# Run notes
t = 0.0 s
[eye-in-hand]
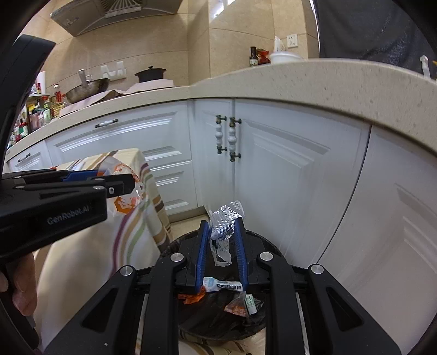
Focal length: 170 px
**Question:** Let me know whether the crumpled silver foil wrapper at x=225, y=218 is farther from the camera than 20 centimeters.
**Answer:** No

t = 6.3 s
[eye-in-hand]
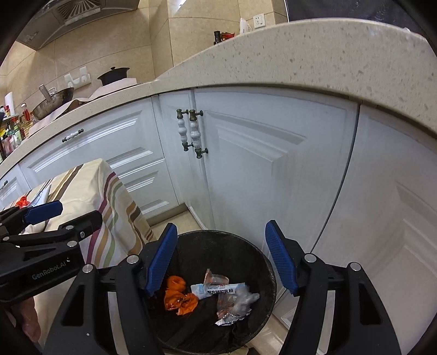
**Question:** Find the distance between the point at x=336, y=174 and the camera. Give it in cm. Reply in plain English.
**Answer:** Maybe 13.9 centimeters.

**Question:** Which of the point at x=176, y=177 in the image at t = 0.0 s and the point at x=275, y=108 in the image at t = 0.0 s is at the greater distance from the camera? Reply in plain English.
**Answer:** I think the point at x=176, y=177 in the image at t = 0.0 s.

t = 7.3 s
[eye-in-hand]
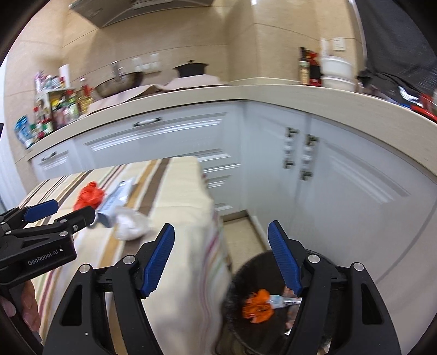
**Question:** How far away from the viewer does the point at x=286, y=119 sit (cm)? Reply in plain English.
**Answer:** I'd say 42.1 centimeters.

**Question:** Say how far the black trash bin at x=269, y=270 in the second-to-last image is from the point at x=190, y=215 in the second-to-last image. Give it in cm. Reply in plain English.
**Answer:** Close to 79.5 centimeters.

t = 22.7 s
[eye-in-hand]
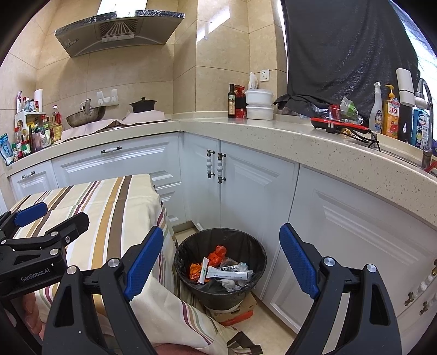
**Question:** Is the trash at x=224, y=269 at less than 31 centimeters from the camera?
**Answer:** No

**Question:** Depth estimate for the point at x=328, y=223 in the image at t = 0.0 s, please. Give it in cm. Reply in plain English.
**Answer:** I'd say 21.6 centimeters.

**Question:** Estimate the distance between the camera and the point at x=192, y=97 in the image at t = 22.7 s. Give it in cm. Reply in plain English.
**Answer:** It's about 97.4 centimeters away.

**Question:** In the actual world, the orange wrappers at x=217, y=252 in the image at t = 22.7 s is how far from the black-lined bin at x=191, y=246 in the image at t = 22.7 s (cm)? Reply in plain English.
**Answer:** Straight line: 8.9 centimeters.

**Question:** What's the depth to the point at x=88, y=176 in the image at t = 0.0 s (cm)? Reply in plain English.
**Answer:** Approximately 12.2 centimeters.

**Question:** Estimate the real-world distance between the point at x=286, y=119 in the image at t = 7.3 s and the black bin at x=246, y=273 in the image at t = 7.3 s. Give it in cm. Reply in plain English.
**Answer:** My estimate is 41.0 centimeters.

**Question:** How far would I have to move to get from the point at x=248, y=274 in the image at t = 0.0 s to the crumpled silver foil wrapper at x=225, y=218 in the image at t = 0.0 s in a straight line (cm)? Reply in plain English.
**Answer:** Around 6.8 centimeters.

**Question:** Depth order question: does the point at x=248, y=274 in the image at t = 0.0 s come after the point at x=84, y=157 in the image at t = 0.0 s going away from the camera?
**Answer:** No

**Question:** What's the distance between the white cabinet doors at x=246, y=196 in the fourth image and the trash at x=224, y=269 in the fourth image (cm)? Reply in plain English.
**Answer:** Somewhere around 25.3 centimeters.

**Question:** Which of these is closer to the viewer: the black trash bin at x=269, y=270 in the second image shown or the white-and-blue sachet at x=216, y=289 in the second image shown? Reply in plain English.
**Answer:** The black trash bin, it seems.

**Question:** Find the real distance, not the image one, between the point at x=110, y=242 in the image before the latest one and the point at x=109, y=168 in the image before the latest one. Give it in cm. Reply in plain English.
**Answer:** My estimate is 31.9 centimeters.

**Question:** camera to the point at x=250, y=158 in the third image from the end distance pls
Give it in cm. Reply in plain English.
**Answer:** The point at x=250, y=158 in the third image from the end sits about 26.0 centimeters away.

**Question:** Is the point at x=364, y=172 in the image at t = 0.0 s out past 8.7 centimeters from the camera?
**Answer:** Yes

